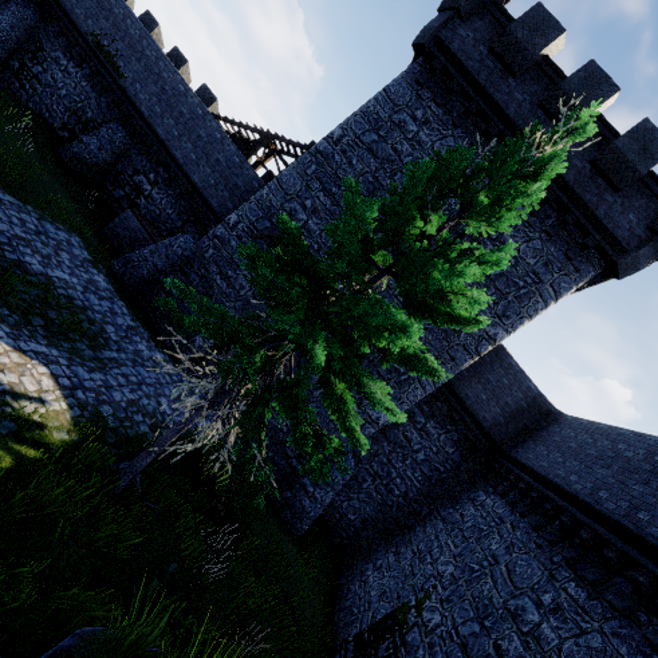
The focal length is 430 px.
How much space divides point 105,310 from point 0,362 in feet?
18.5

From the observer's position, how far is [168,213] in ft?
67.7

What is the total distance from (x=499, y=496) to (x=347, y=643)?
22.6 feet

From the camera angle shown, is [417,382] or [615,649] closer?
[615,649]

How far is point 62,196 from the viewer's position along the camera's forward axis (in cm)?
1621

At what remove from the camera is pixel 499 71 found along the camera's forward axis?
15.6 m

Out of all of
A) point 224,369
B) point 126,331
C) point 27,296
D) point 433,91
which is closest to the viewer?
point 224,369

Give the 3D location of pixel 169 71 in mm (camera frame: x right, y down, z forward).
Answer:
(-7659, -12114, 20683)

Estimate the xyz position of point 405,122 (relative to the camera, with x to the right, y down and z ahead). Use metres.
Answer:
(2.64, -7.33, 16.25)

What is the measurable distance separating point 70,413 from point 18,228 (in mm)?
6470

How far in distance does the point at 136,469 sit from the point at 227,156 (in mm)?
16086

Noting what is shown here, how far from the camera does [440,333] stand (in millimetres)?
15456

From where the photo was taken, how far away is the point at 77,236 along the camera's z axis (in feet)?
47.4

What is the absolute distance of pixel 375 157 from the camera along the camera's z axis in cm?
1623

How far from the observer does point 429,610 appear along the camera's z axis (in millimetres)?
11209

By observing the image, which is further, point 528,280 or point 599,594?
point 528,280

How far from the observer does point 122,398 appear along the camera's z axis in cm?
1031

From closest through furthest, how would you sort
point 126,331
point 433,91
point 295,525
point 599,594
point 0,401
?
point 0,401
point 599,594
point 126,331
point 295,525
point 433,91

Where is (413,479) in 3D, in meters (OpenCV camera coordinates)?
(3.45, 6.33, 17.88)

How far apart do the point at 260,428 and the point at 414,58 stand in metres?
15.9

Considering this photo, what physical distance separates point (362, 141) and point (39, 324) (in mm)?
12381

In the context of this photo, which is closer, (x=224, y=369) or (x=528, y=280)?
(x=224, y=369)

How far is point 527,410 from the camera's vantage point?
56.5ft
